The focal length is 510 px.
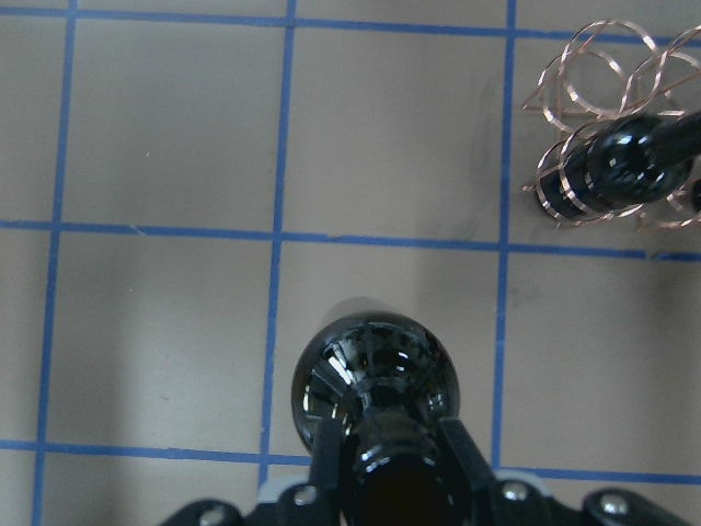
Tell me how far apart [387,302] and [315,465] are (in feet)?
1.380

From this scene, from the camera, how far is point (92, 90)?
56.2cm

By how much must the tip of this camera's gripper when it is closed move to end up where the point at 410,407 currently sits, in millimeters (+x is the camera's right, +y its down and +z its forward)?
(7, -11, 4)

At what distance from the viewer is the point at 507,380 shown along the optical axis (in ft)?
1.779

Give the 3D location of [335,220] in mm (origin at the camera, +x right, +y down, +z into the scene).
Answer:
(-18, -46, 552)

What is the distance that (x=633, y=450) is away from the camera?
53.8 cm

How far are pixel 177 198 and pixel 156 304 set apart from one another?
117 mm

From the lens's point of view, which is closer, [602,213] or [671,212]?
[602,213]

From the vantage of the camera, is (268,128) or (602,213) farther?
(268,128)

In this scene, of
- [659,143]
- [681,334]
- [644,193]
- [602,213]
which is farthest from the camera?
[681,334]

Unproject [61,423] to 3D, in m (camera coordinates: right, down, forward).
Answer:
(-0.314, 0.173, 0.548)

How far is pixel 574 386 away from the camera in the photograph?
54.1 centimetres

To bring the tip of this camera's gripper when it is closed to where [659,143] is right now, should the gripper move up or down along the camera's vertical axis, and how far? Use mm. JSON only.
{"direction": "up", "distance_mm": 141}

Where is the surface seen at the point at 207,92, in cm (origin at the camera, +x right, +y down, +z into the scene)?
(-15.9, -18.7, 55.9)

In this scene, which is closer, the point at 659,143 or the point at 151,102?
the point at 659,143

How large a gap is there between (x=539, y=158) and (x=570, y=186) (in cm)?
11.6

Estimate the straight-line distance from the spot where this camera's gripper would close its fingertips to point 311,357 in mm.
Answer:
64

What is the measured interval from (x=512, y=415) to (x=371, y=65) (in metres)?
0.407

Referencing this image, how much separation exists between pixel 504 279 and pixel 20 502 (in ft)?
1.884

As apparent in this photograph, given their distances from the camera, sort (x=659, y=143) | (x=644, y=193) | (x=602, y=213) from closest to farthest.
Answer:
(x=659, y=143) < (x=644, y=193) < (x=602, y=213)

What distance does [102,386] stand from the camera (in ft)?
1.800

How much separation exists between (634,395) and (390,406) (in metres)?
0.484

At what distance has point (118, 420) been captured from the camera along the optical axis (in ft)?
1.795

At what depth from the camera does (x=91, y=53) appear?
563 millimetres

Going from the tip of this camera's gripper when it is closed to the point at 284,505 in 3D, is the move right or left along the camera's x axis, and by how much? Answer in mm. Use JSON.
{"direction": "left", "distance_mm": 26}

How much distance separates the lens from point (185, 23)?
0.563 metres

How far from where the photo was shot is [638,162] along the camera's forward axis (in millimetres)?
374
